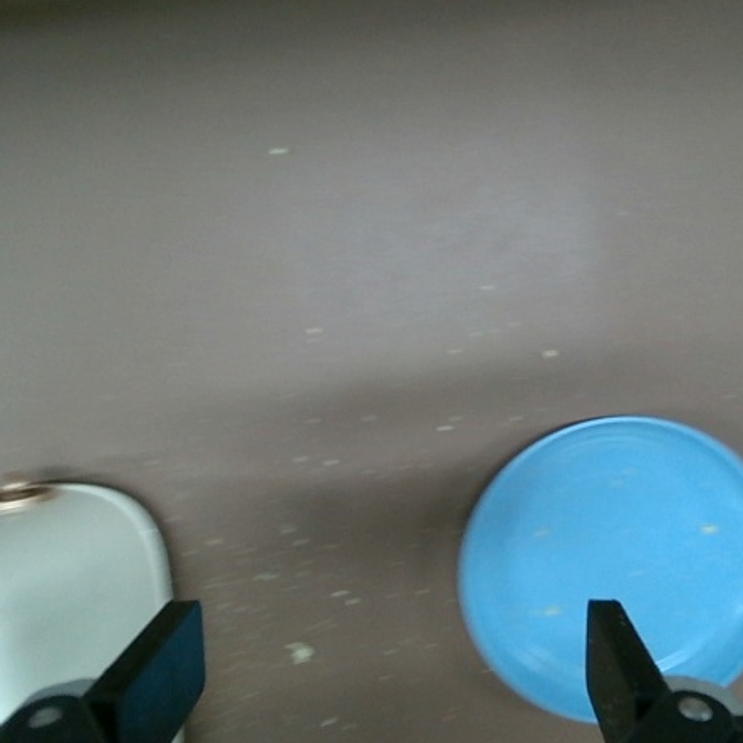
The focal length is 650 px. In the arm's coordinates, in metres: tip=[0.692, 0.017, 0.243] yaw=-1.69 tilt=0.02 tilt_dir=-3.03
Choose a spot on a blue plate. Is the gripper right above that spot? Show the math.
Blue plate: pixel (636, 510)
Where the gripper would land: (420, 421)
Offset right in the picture ≈ 0.136 m
Offset up in the picture ≈ -0.060 m
Picture right, in the arm's axes = (cos(yaw), sin(yaw)) = (cos(-1.69), sin(-1.69)) = (-0.119, -0.993)
Picture up, in the arm's axes = (-sin(yaw), cos(yaw)) = (0.993, -0.119)
Move = offset right × picture right + offset up × picture up = 0.136 × (-0.119, -0.993) + (-0.060) × (0.993, -0.119) = (-0.076, -0.128) m
New position = tip + move = (0.692, 0.017) + (-0.076, -0.128) = (0.616, -0.111) m
Distance to move = √((-0.076)² + (-0.128)²) = 0.149 m
Lined up (within 0.02 m)? 0.149 ≥ 0.02, so no
